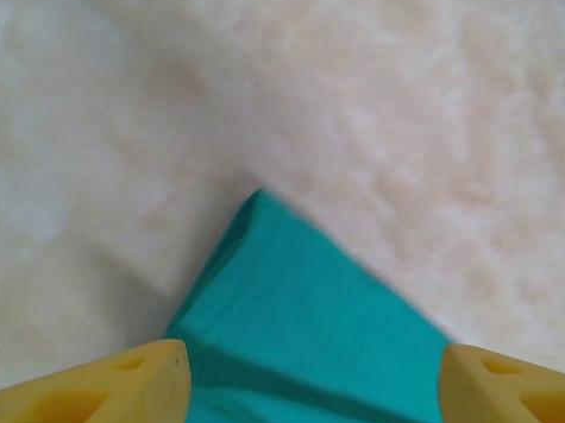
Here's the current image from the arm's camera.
[request] What's the fingertip-to-target distance if the target is the inside-out t-shirt @ (295, 322)?
[reply] about 12.7 cm
